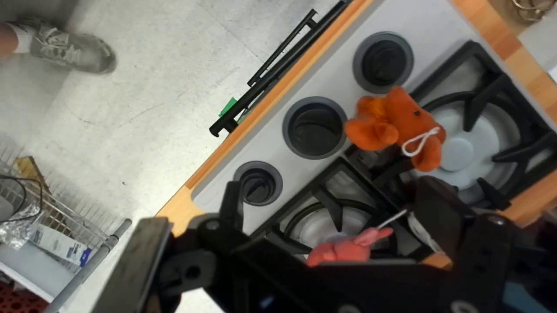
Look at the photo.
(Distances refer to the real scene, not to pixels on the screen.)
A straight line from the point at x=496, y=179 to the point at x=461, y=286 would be 25.9 centimetres long.
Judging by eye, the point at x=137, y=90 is 88.6 centimetres from the camera.
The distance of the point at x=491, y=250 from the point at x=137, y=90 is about 93.9 centimetres.
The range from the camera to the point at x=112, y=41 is 84.4 centimetres.
